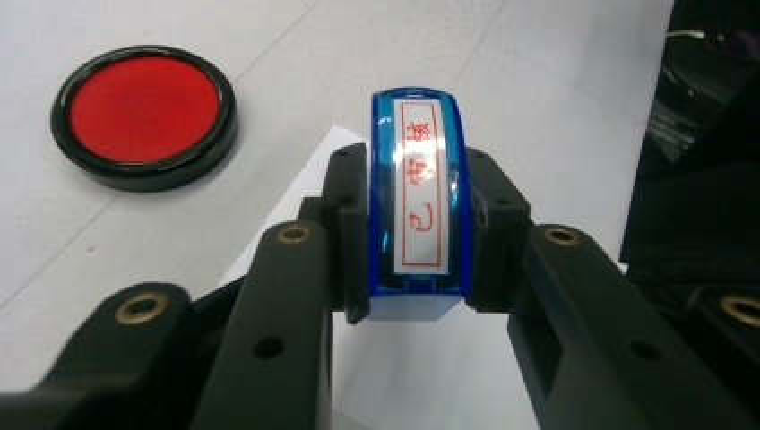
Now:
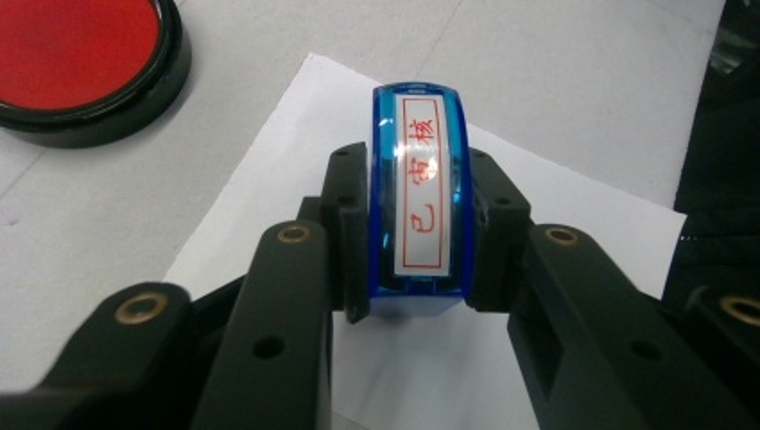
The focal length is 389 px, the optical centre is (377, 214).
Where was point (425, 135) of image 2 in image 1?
moved
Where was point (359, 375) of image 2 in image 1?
[366, 384]
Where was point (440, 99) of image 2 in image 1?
moved
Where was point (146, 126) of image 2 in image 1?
[200, 177]
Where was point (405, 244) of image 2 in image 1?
moved
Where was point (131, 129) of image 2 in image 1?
[190, 180]
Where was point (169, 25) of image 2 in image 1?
[226, 103]
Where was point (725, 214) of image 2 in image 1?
[663, 265]
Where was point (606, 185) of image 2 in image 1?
hidden
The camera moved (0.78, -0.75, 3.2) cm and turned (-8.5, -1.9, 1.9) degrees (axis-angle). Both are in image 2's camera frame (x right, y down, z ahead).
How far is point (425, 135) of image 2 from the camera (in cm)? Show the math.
Same point in image 1: it moved, so can't triangulate
Estimated depth ≈ 9.1 cm
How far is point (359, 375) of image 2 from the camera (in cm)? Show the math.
Same point in image 1: (366, 384)
Lens distortion: small
With the camera's turn undone = (366, 384) rotated by (8.5, 1.9, -1.9) degrees = (384, 319)
Shift in y = 319 − 375 = -56 px
Pixels from centre = 319 − 214 = 105 px
Depth = (focal length × move down − pixels from centre × move ahead) ÷ shift = (389 × (-0.75) − 105 × 3.2) ÷ (-56) = (-291.75 − 336) ÷ (-56) = -627.75 ÷ (-56) = 11.2 cm
